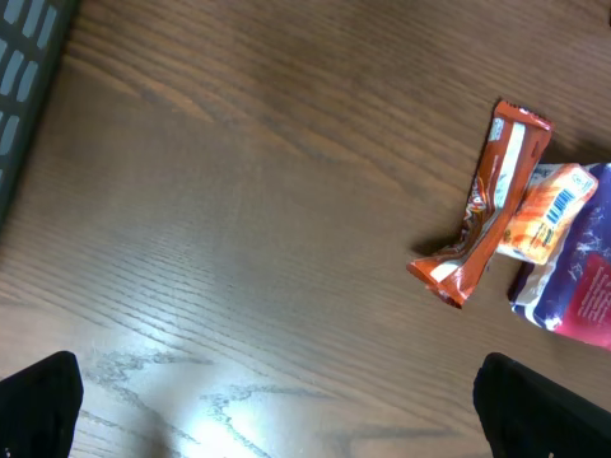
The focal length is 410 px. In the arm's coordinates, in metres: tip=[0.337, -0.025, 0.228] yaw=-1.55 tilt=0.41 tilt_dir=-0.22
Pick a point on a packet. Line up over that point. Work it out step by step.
Packet: at (449, 271)
Going straight down, the gripper lands at: (245, 253)
Offset right in the picture ≈ 0.155 m
Offset up in the picture ≈ -0.009 m
Picture right, in the arm's axes = (cos(yaw), sin(yaw)) = (cos(-1.55), sin(-1.55)) = (0.021, -1.000)
Picture up, in the arm's axes = (-sin(yaw), cos(yaw)) = (1.000, 0.021)
Move = offset right × picture right + offset up × picture up = 0.155 × (0.021, -1.000) + (-0.009) × (1.000, 0.021) = (-0.006, -0.155) m
New position = tip + move = (0.337, -0.025) + (-0.006, -0.155) = (0.331, -0.180) m
Length of the move = √((-0.006)² + (-0.155)²) = 0.155 m
Already lined up (within 0.02 m)? 0.155 ≥ 0.02, so no
